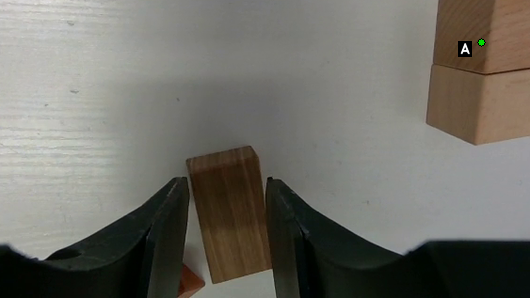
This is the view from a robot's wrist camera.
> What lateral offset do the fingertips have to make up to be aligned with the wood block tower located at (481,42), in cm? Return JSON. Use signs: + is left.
{"left_cm": -9.8}
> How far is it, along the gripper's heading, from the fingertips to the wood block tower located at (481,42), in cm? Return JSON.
{"value_cm": 3.8}
